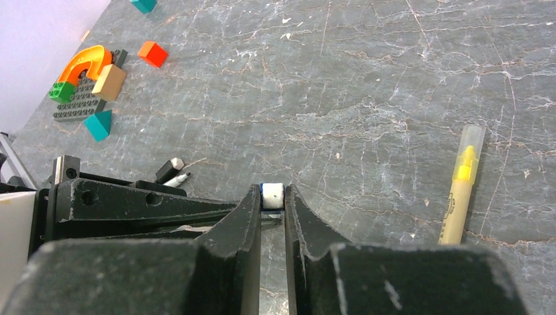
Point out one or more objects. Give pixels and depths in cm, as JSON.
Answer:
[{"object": "black cap", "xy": [169, 168], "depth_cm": 29.9}, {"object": "yellow-olive pen", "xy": [461, 187], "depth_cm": 17.3}, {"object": "red cube", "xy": [152, 53], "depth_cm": 39.4}]

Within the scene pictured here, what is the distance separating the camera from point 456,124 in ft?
0.65

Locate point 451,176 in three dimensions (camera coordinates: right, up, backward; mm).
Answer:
(116, -12, -187)

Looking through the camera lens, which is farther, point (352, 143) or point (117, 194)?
point (352, 143)

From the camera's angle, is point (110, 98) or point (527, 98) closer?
point (527, 98)

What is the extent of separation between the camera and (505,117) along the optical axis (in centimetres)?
18.5

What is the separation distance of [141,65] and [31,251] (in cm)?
36.5

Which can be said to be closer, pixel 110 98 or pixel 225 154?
pixel 225 154

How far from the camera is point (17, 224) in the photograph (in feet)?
0.44

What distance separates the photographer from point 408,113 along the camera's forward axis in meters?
0.22

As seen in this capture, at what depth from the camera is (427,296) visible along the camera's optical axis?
31mm

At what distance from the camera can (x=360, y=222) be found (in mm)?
203

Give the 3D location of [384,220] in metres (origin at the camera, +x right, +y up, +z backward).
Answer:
(0.075, -0.043, -0.196)

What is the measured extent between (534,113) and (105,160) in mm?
449

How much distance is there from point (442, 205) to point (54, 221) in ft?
0.72

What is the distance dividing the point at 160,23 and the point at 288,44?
0.27 meters

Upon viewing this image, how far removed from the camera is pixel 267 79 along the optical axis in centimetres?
29.9

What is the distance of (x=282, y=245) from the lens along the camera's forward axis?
224mm
